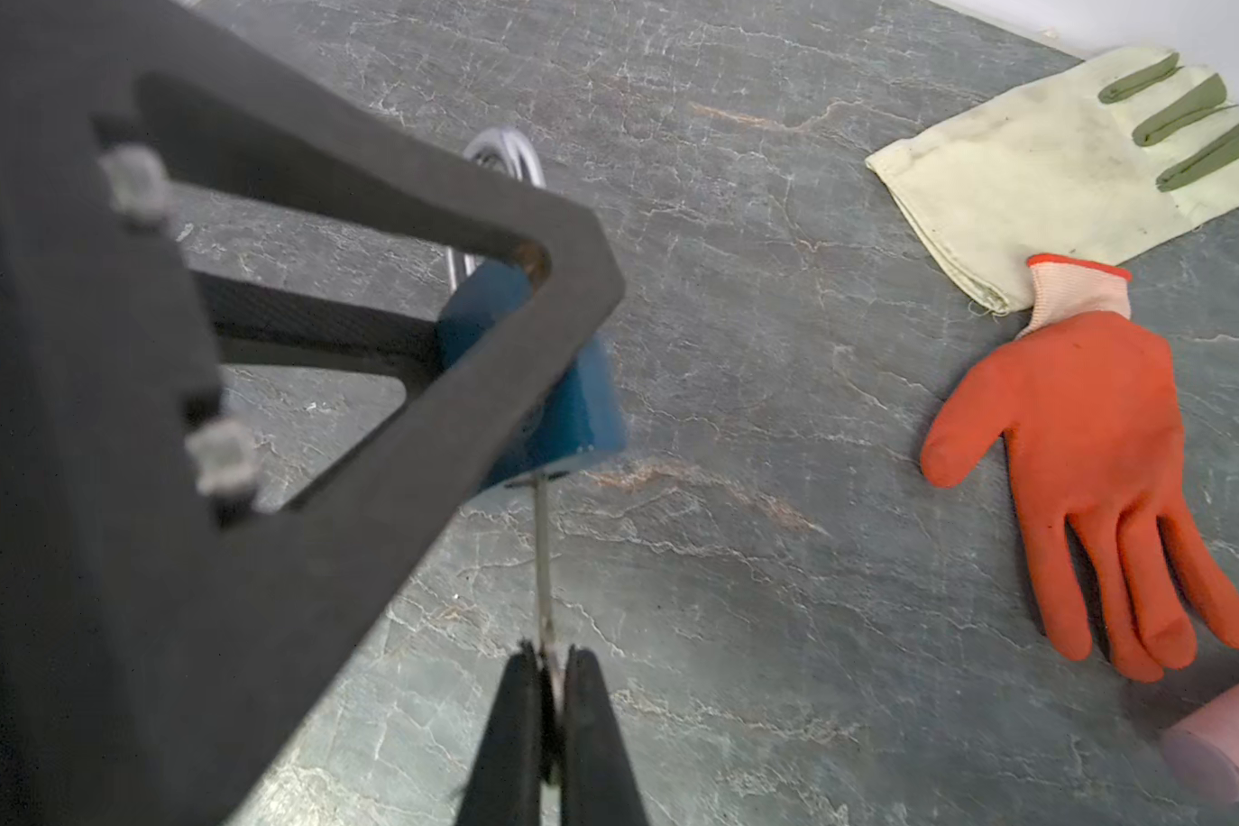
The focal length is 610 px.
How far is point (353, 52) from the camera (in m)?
0.482
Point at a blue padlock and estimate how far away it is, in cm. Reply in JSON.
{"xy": [573, 431], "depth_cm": 8.9}
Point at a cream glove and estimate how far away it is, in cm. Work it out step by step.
Position in the image: (1115, 152)
Endpoints: (1051, 77), (1135, 254)
Span in the image = sqrt((1135 - 1051)^2 + (254 - 77)^2) = 196 px
Real span: about 13.3 cm
Distance = focal length * real span / span in the image = 610 * 13.3 / 196 = 41.4 cm
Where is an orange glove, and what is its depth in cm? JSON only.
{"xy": [1078, 393], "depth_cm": 31.9}
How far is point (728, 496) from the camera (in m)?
0.327
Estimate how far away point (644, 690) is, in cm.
29.1
